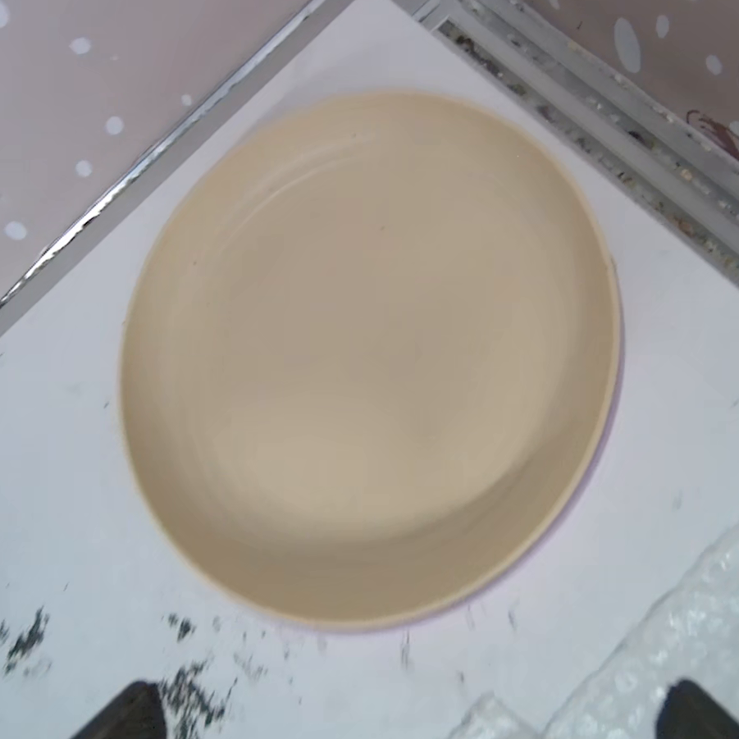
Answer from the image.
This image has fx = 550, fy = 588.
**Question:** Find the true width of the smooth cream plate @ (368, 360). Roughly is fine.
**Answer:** 19cm

